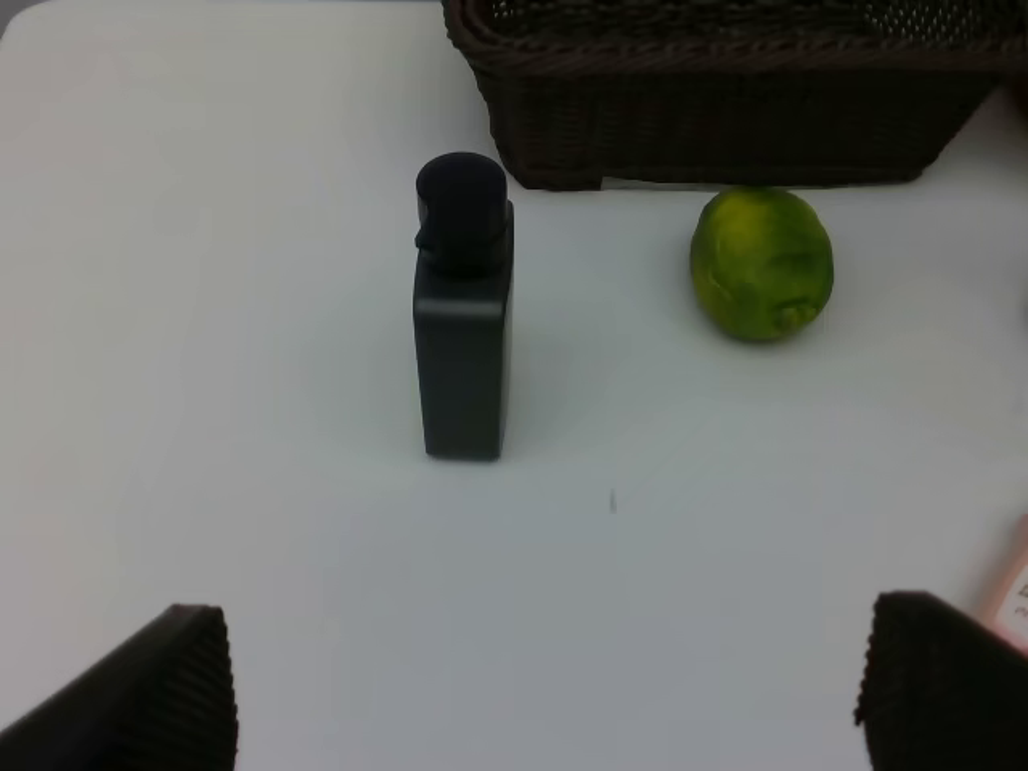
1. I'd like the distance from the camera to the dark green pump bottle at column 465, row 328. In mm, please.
Its depth is about 351 millimeters.
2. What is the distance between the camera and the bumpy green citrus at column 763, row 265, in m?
It's about 0.445 meters away.
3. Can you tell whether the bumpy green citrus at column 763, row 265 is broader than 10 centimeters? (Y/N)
N
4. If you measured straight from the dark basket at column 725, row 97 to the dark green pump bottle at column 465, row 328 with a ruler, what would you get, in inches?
It comes to 8.3 inches.
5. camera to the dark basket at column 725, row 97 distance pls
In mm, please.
About 478 millimeters from the camera.
